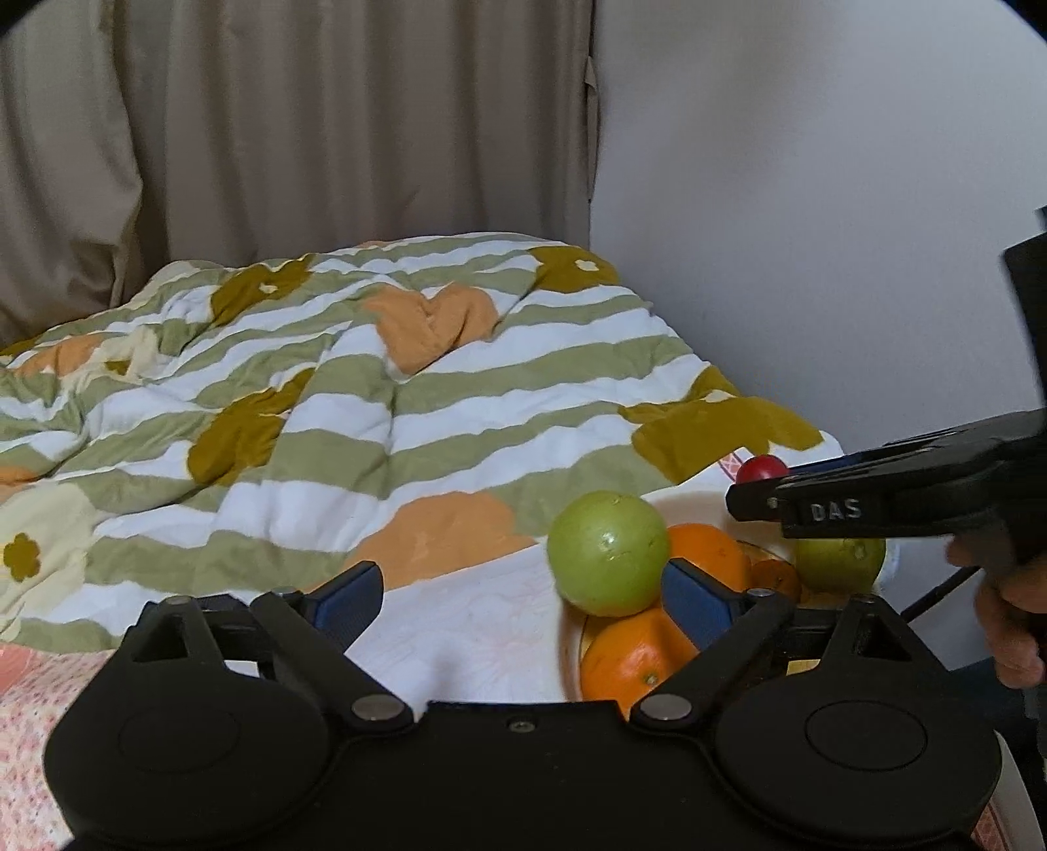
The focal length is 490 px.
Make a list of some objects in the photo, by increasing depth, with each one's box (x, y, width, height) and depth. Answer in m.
- orange fruit: [580, 607, 118, 110], 0.183 m
- green apple: [546, 491, 124, 126], 0.192 m
- green apple: [794, 539, 92, 55], 0.202 m
- orange fruit: [668, 523, 86, 69], 0.218 m
- orange fruit: [750, 558, 52, 45], 0.228 m
- striped green white blanket: [0, 234, 826, 418], 0.655 m

